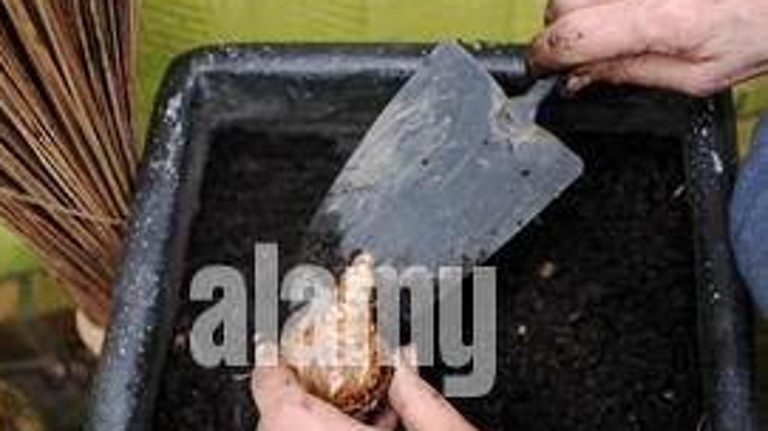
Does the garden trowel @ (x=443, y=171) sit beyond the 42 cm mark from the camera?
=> yes
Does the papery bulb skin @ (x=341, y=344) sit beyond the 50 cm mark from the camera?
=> yes
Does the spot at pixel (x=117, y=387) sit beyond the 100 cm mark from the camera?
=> no
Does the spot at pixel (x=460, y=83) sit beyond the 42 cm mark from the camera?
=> yes
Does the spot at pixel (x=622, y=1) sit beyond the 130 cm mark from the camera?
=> no
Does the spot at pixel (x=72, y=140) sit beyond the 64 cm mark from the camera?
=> yes
